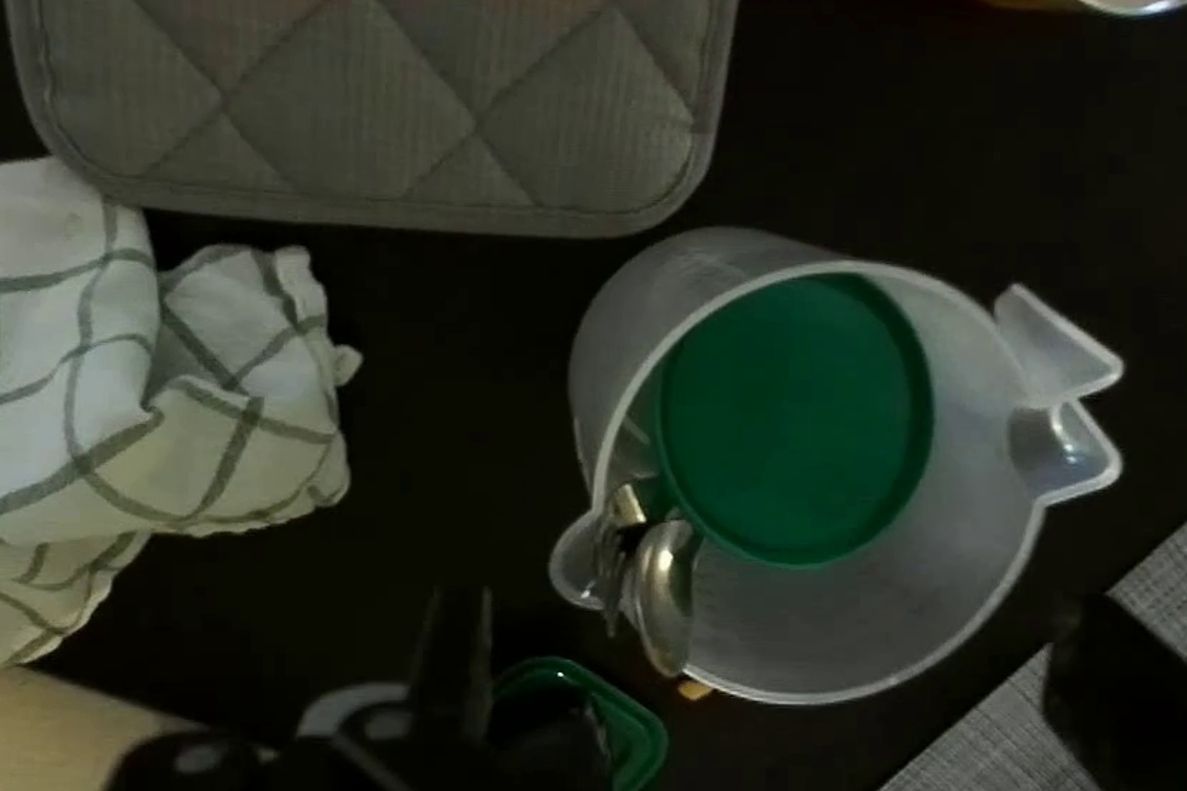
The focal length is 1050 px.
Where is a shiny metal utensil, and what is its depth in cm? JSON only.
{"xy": [657, 578], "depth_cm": 28.8}
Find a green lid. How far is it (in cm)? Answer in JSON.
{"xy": [792, 389], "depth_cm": 29.6}
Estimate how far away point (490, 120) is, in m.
0.325
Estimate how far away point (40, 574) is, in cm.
32.5
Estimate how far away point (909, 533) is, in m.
0.327
